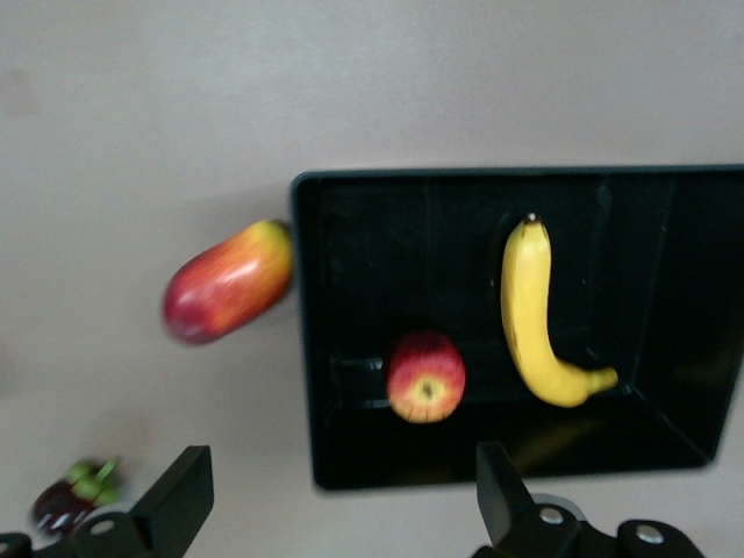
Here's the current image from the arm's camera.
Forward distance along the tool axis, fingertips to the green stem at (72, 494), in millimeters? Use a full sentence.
Depth-wise, along the approach, the green stem at (72, 494) lies in front of the fingers by 223 mm.
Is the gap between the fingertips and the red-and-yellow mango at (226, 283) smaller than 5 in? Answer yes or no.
No.
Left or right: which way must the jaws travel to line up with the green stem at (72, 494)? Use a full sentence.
The lateral correction needed for the green stem at (72, 494) is to the left.
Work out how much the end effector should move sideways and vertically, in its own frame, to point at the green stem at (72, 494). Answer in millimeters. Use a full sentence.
The sideways and vertical offset from the gripper's axis to the green stem at (72, 494) is 261 mm left and 146 mm down.
